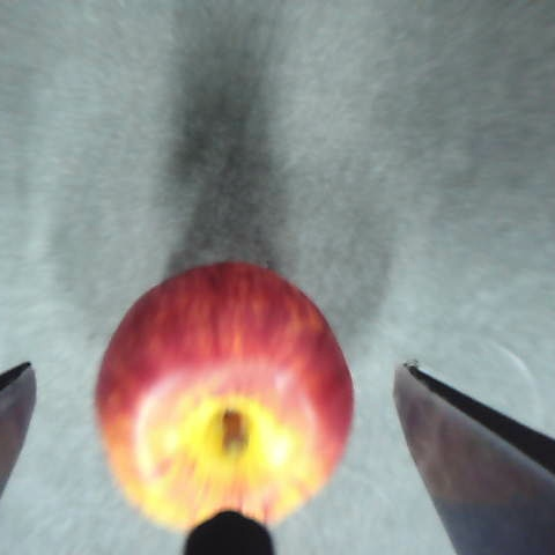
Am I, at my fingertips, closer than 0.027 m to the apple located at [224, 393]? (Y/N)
Y

